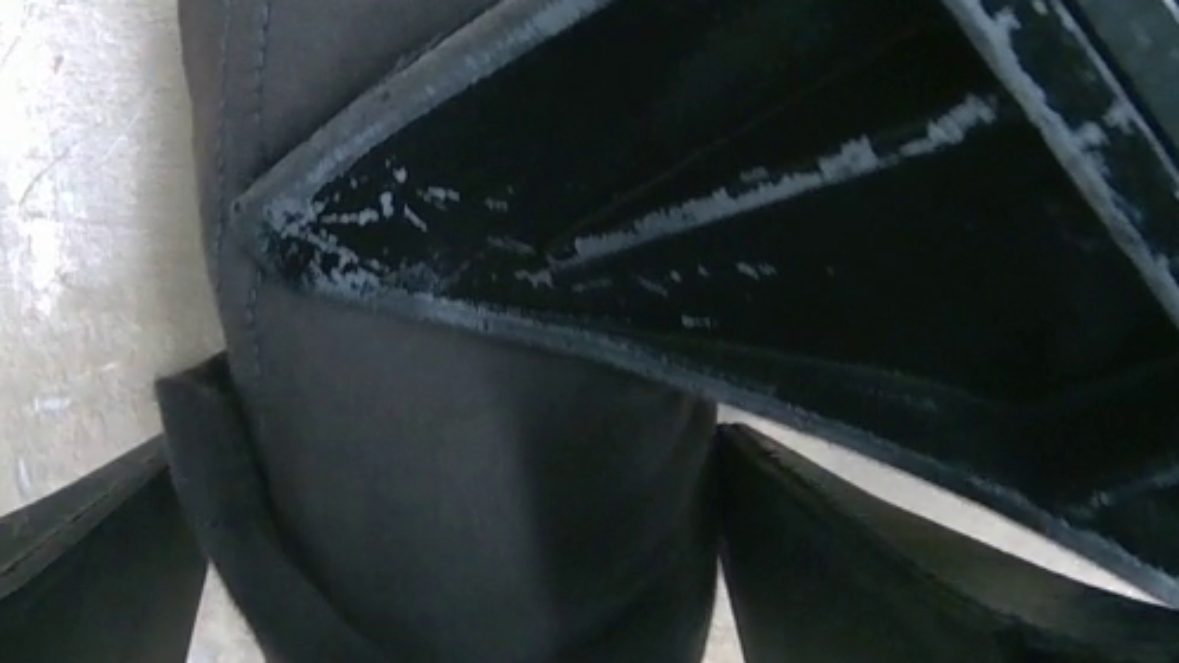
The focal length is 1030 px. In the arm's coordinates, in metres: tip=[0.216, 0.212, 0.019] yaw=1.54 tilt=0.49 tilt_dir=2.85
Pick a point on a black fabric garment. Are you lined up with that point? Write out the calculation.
Black fabric garment: pixel (441, 484)
Spot straight below the gripper: (461, 441)
Gap right in the image: about -0.006 m
Gap up in the image: about 0.012 m (measured in the arm's xy plane; from this camera angle, the point appears below the landing spot)
Image right, in the arm's axes = (cos(yaw), sin(yaw)) = (cos(1.54), sin(1.54)) = (0.031, 1.000)
Image up, in the arm's axes = (-sin(yaw), cos(yaw)) = (-1.000, 0.031)
Move = gap right * image right + gap up * image up = -0.006 * (0.031, 1.000) + 0.012 * (-1.000, 0.031) = (-0.012, -0.006) m
Target = tip + move = (0.216, 0.212) + (-0.012, -0.006) = (0.204, 0.206) m
Length of the move = sqrt((-0.012)^2 + (-0.006)^2) = 0.013 m
Lined up (within 0.02 m)? 0.013 < 0.02, so yes
